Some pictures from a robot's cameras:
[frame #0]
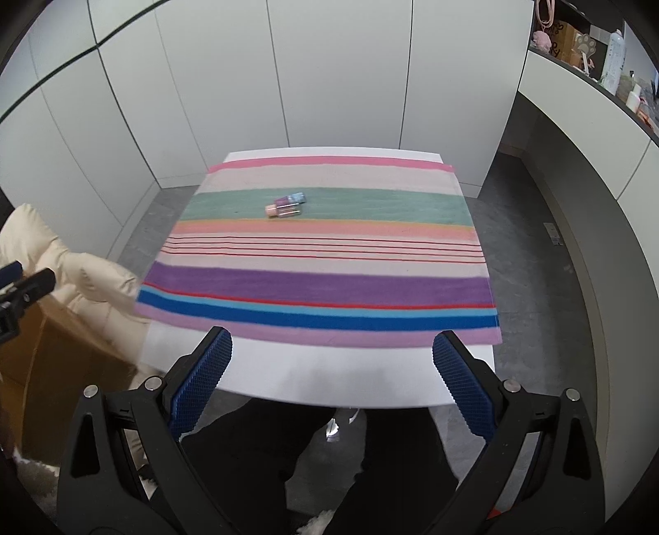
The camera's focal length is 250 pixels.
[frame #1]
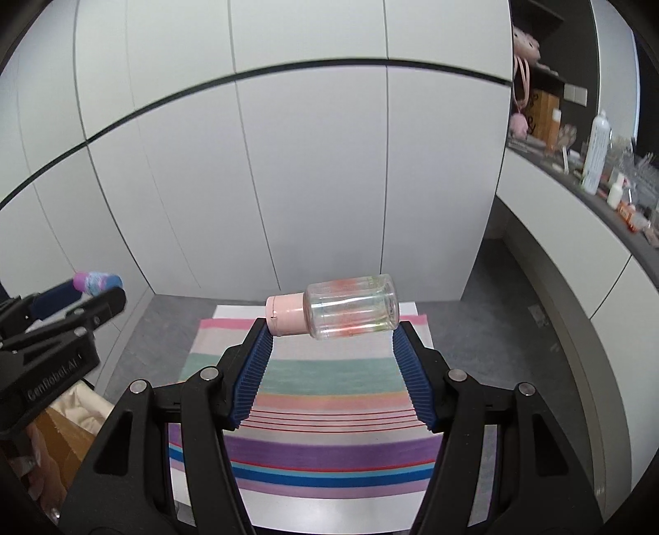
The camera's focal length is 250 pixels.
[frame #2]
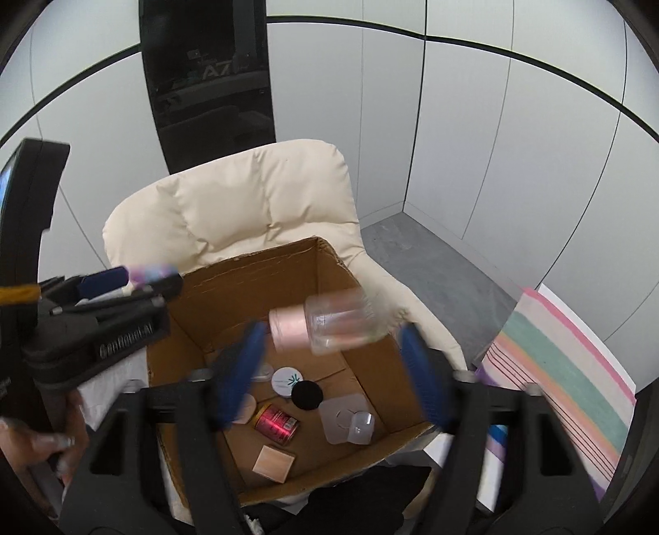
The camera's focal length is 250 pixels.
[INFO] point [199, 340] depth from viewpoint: 0.41 m
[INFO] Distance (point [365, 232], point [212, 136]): 0.91 m
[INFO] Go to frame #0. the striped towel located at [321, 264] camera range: 0.39 m
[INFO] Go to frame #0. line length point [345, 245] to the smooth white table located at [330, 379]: 0.21 m
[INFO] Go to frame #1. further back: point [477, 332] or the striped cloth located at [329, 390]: point [477, 332]
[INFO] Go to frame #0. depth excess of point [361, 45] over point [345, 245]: 0.20 m
